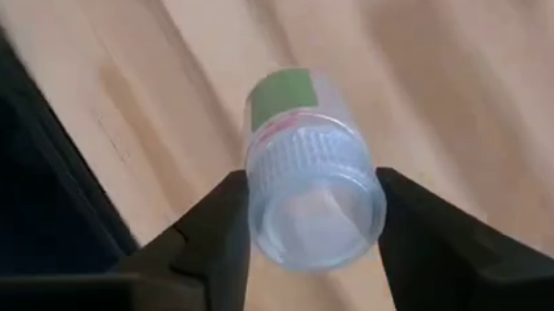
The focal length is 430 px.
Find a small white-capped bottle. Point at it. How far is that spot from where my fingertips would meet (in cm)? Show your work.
Where the fingertips would meet: at (316, 187), depth ≈ 10.9 cm
Small white-capped bottle: at (317, 198), depth ≈ 8.9 cm
Ahead = object depth - fingertip depth = 8.9 - 10.9 = -2.0 cm
Right of the fingertips ≈ -0.2 cm
Down from the fingertips ≈ -0.1 cm
Distance = √(ahead² + right² + down²) = √((-2.0)² + (-0.2)² + (-0.1)²) = 2.0 cm
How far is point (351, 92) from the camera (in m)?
0.24
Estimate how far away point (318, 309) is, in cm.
25.8
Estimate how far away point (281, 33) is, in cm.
24.0
